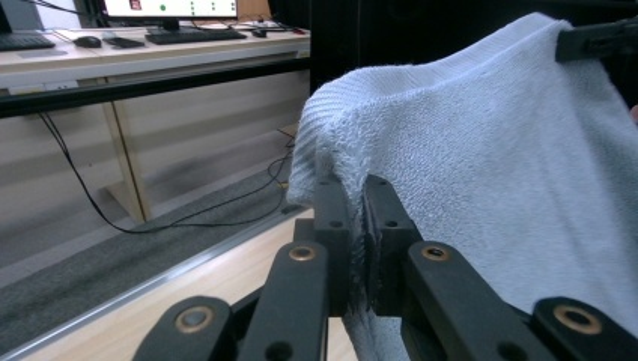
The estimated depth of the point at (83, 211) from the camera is 5 ft.
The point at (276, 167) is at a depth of 7 ft.
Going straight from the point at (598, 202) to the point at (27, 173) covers 5 ft.
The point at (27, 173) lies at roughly 4 ft from the camera.
